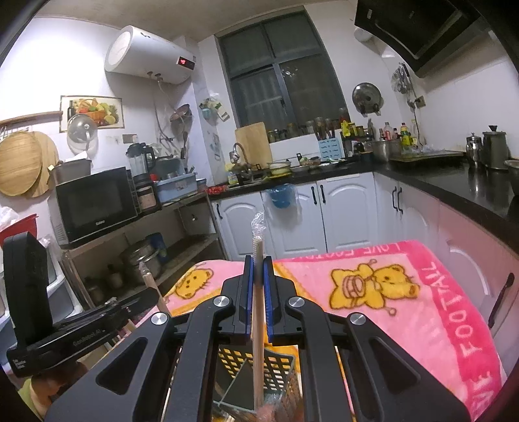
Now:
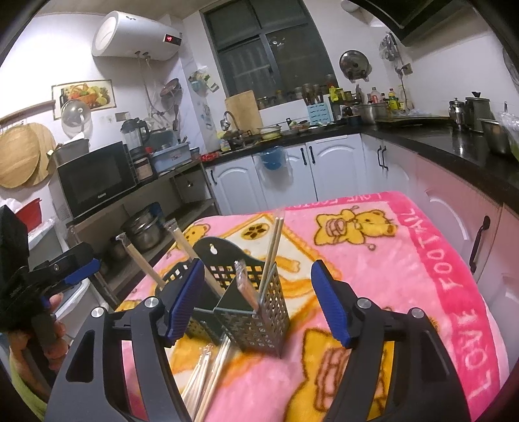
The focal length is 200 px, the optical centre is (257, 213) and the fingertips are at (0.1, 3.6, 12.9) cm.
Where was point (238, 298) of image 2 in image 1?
[247, 391]
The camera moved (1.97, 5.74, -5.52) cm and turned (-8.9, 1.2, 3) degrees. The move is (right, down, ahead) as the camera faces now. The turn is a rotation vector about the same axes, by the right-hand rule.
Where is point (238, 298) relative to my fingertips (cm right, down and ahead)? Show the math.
In image 1: (247, 391)
Lens distortion: too large to triangulate
Estimated depth ~ 25.8 cm
Right of the camera ~ -2.6 cm
Down from the camera ~ 11.8 cm
Offset = (right, down, depth) - fingertips = (-2.6, 11.8, 25.8) - (0.1, 3.6, 12.9) = (-2.7, 8.2, 12.9) cm
Between the fingers? no
